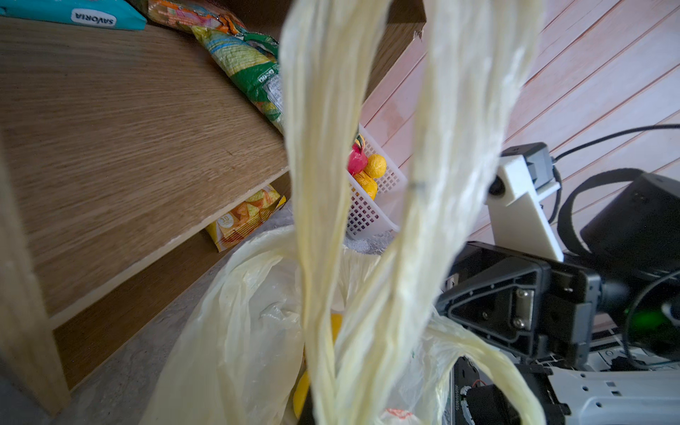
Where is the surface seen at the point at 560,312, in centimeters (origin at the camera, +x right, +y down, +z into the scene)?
(15.7, 6.0, 16.2)

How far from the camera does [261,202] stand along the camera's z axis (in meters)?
0.344

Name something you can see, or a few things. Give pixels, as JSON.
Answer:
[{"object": "small yellow lemon-like fruit", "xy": [301, 390]}]

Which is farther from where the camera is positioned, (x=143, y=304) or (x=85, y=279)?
(x=143, y=304)

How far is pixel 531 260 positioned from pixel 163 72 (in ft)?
0.989

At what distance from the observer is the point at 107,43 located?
155 mm

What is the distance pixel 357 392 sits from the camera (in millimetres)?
64

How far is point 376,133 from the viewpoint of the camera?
62.7cm

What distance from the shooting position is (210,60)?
0.701 ft

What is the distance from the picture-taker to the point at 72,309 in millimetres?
85

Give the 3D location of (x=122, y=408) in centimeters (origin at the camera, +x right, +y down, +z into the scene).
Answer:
(-17.0, 14.3, 19.1)

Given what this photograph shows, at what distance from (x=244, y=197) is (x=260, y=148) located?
51 millimetres

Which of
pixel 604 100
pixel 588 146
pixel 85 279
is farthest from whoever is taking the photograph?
pixel 588 146

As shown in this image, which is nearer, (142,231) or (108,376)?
(142,231)

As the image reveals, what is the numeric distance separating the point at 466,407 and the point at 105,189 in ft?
1.914

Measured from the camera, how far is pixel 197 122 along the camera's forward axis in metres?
0.168

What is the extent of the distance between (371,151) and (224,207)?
534 millimetres

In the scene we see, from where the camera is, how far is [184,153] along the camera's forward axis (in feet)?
0.483
